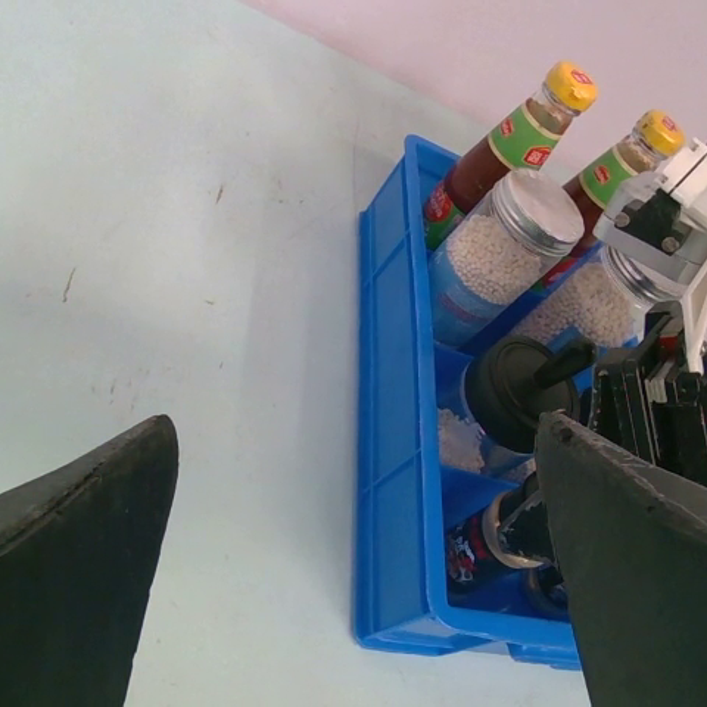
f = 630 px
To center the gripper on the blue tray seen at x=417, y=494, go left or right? Right.
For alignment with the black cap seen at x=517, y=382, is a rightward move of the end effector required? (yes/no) Yes.
